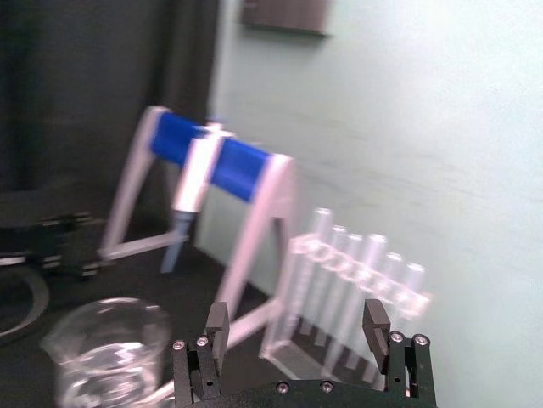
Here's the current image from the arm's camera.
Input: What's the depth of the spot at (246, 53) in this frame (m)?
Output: 0.902 meters
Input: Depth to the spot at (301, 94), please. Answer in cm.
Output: 82.2 centimeters
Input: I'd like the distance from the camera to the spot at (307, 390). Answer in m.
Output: 0.100 meters
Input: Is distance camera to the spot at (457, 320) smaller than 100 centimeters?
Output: Yes
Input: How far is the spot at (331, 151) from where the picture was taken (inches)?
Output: 31.3 inches
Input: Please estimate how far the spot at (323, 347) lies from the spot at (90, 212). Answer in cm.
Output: 57.6 centimeters
